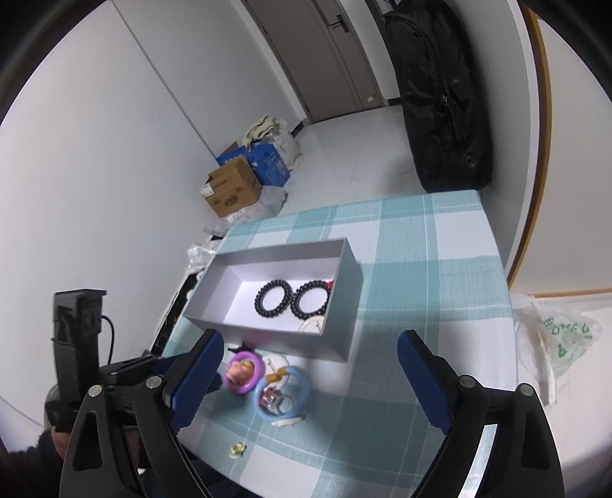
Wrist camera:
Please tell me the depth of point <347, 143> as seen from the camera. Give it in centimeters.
156.5

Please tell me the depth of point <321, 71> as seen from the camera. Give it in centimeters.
175.8

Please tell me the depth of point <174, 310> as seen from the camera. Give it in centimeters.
101.1

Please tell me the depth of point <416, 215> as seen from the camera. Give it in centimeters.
28.0

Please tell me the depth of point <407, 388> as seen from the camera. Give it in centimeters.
16.2

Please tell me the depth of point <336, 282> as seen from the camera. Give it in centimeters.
18.7

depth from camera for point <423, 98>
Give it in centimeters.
28.7

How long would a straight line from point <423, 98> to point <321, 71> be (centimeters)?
221.4

